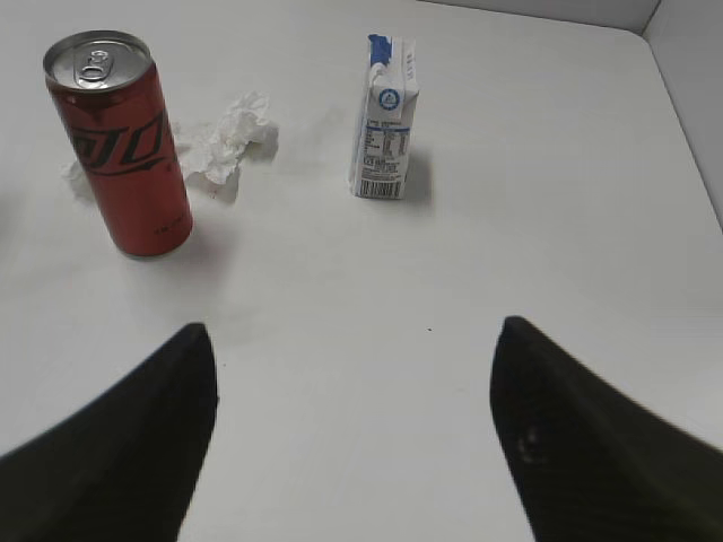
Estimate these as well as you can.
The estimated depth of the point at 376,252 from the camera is 40.0cm.
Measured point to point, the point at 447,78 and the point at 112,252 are 35.0cm apart.
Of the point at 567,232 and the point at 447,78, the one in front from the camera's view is the point at 567,232.
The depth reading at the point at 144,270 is 37.1cm.
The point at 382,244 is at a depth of 40.5cm.
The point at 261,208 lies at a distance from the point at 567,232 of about 23.6cm.
